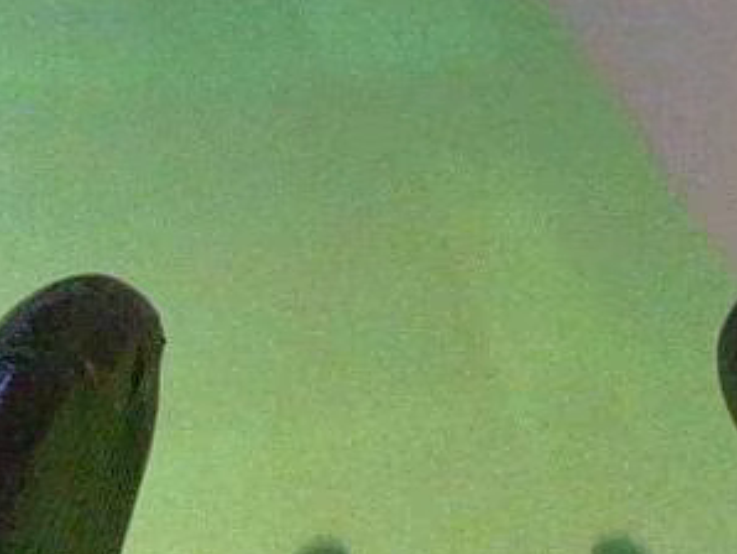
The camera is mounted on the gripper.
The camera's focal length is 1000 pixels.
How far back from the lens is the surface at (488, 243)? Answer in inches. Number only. 12.0
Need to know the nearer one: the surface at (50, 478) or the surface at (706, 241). surface at (50, 478)
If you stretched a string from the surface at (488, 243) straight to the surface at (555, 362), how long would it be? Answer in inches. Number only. 1.9
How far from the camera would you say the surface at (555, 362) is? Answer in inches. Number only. 10.8
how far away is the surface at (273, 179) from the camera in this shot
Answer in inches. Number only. 12.5
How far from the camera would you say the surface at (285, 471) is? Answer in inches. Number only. 9.6
